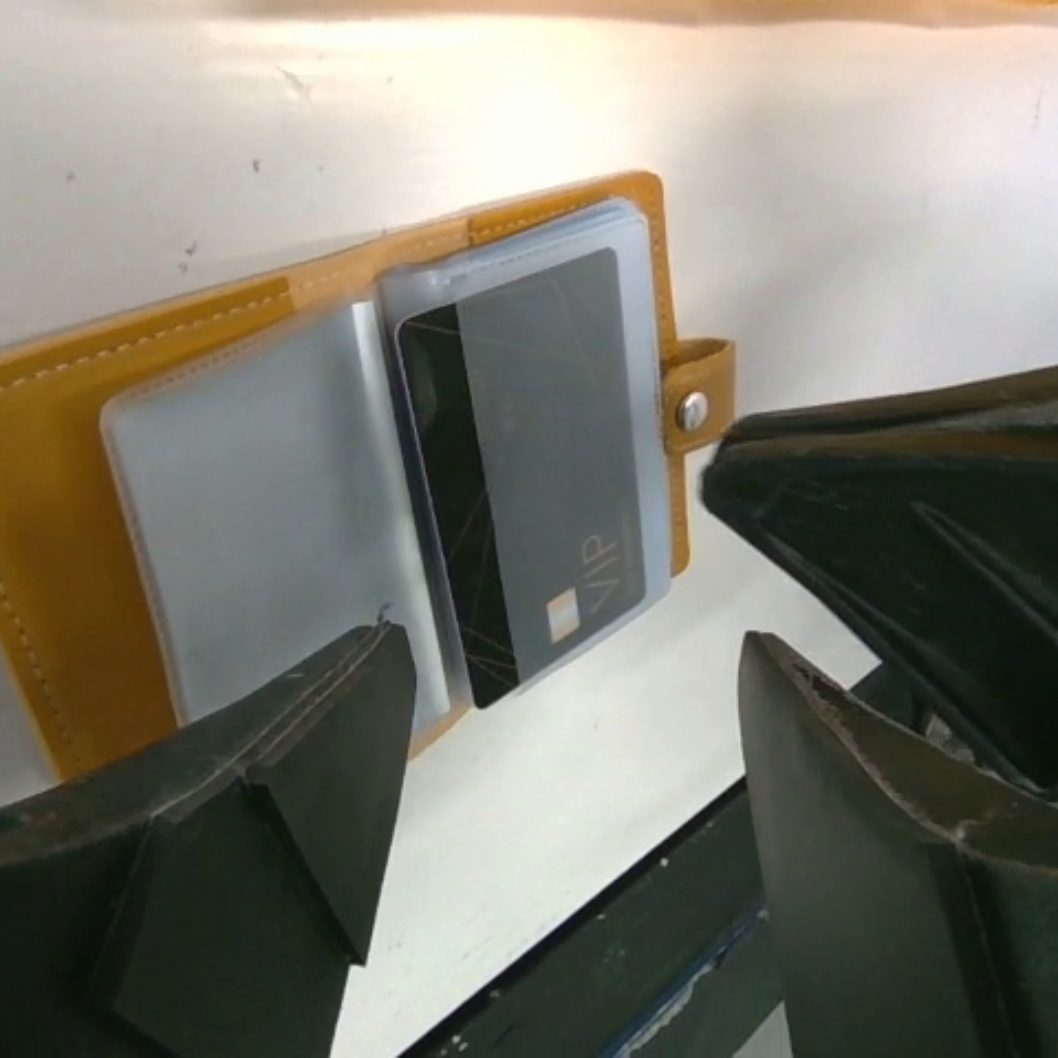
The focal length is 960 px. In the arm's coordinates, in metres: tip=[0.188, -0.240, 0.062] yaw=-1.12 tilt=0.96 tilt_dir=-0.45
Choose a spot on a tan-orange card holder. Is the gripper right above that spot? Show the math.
Tan-orange card holder: pixel (7, 413)
Spot straight below the gripper: (395, 570)
Gap right in the image: about -0.057 m
Gap up in the image: about 0.039 m
Image right, in the arm's axes = (cos(yaw), sin(yaw)) = (cos(-1.12), sin(-1.12)) = (0.436, -0.900)
Image up, in the arm's axes = (-sin(yaw), cos(yaw)) = (0.900, 0.436)
Move = gap right * image right + gap up * image up = -0.057 * (0.436, -0.900) + 0.039 * (0.900, 0.436) = (0.010, 0.068) m
New position = tip + move = (0.188, -0.240) + (0.010, 0.068) = (0.198, -0.172) m
Distance to move = sqrt(0.010^2 + 0.068^2) = 0.069 m
Lined up (within 0.02 m)? 0.069 >= 0.02, so no
